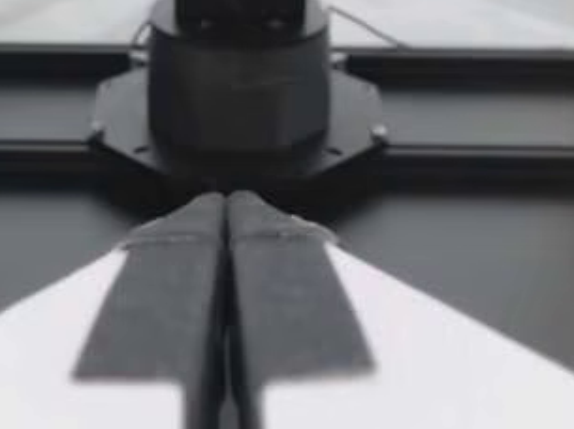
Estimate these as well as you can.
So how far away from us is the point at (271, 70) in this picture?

0.744 m

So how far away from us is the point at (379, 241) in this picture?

0.722 m

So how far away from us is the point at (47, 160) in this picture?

0.787 m

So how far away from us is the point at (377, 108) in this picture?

0.830 m

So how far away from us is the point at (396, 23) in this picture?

1.026 m

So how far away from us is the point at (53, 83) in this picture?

0.910 m

